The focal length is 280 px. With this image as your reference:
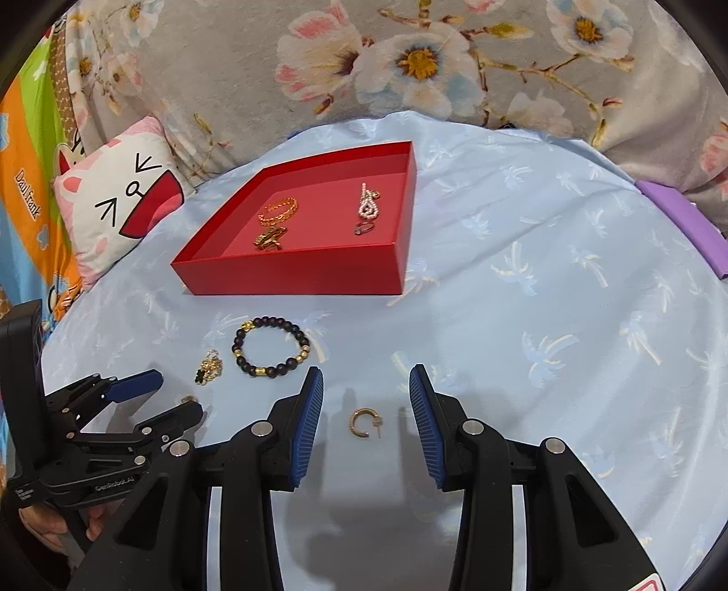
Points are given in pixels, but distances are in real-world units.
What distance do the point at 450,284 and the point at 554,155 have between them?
0.990 ft

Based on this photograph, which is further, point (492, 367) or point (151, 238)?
point (151, 238)

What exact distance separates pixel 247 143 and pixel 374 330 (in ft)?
1.842

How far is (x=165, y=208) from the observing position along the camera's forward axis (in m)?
0.502

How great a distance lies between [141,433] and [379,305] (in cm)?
19.0

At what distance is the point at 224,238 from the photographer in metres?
0.331

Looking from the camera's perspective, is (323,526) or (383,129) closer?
(323,526)

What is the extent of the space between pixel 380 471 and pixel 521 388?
0.314 ft

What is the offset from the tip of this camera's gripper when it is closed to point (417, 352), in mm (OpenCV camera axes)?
(33, -6, 52)

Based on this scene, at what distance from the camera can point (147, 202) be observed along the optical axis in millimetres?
464

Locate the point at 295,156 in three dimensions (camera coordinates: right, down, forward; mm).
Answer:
(-136, -290, 479)

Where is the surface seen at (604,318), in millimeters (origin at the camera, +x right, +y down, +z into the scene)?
(185, 10, 161)

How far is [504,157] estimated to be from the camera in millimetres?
311

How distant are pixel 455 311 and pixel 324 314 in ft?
0.331

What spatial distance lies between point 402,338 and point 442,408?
103 mm

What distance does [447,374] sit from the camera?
0.166m

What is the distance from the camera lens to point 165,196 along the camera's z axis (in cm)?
49.5

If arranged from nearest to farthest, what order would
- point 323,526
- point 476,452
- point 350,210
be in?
1. point 476,452
2. point 323,526
3. point 350,210

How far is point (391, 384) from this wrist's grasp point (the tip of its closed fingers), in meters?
0.044

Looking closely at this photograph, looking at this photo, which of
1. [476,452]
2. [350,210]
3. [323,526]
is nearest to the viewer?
[476,452]

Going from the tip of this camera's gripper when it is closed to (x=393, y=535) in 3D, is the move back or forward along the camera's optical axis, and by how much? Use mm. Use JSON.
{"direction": "back", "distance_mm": 24}

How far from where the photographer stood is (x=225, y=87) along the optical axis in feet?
1.274

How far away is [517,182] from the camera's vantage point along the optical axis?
288 millimetres

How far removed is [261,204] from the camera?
0.401m

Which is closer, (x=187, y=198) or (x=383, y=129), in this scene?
(x=383, y=129)

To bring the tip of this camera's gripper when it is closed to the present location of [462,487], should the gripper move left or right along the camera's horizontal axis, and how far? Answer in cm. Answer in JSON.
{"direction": "right", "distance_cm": 2.6}

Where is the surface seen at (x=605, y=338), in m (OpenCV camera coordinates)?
(0.174, 0.023, 0.148)
